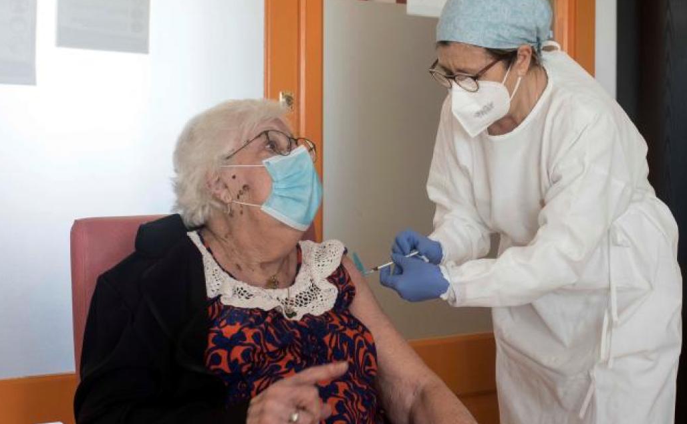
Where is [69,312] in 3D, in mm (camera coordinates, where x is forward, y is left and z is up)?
(2235, 665, -245)

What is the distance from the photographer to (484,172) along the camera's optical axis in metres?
2.06

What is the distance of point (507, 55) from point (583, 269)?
1.50 feet

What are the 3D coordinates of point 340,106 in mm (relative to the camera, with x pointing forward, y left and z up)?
(2585, 8, 296)

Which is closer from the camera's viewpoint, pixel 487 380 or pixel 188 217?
pixel 188 217

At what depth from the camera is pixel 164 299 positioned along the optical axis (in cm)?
157

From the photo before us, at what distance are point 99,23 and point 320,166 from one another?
2.30 feet

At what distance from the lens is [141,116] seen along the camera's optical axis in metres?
2.29

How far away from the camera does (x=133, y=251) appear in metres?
1.76

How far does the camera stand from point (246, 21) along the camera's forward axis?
7.98 ft

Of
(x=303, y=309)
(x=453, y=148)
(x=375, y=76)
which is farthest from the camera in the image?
(x=375, y=76)

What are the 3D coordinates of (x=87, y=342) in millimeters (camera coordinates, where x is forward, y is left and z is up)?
(1553, 432, -221)

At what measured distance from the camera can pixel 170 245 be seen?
1.68 meters

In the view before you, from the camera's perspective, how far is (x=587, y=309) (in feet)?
6.44

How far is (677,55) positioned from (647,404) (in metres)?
1.21

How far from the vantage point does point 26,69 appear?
2.15 metres

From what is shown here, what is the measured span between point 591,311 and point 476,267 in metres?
0.33

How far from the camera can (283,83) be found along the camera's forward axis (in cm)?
249

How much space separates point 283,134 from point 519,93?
0.51m

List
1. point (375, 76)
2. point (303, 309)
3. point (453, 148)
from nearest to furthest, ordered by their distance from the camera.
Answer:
point (303, 309) < point (453, 148) < point (375, 76)

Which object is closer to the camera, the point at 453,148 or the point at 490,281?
the point at 490,281

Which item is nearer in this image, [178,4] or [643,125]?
[178,4]

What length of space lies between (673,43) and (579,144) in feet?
3.56
